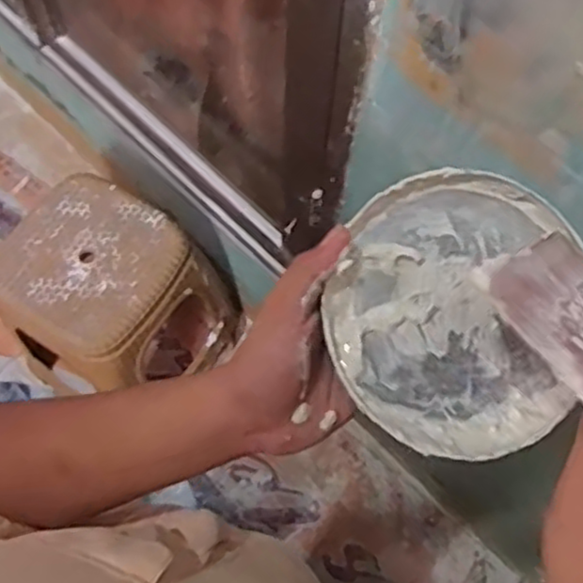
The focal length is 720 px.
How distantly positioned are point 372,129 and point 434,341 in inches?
13.64

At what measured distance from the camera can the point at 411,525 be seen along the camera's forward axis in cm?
144.4

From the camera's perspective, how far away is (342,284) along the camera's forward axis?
39.3cm

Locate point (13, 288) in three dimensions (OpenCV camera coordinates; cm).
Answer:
(-44.7, -0.5, 115.4)

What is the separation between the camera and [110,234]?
117.9 cm

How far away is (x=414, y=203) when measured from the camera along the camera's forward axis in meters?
0.399

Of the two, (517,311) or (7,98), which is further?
(7,98)

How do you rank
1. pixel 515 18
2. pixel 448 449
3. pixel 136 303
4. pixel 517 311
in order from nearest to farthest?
pixel 517 311
pixel 448 449
pixel 515 18
pixel 136 303

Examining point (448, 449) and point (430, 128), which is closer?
point (448, 449)

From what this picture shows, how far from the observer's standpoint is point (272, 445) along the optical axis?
398mm

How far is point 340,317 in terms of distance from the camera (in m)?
0.388

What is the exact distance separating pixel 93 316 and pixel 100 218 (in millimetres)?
167

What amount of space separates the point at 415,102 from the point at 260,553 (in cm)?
38.2

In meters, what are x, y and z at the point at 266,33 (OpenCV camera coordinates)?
(-0.043, -0.448, 1.248)

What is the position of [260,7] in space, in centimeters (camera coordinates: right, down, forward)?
(-5.3, -49.3, 124.6)

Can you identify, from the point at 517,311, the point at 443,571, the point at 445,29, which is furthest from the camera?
the point at 443,571

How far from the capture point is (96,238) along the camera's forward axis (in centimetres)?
118.3

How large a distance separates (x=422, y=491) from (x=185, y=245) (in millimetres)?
715

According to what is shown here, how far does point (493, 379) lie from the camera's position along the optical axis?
394mm

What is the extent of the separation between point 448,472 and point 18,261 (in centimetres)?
92.5

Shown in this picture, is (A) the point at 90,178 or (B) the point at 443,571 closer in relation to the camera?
(A) the point at 90,178

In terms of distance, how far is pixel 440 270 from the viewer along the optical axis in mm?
397

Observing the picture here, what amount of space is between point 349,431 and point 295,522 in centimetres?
21.9
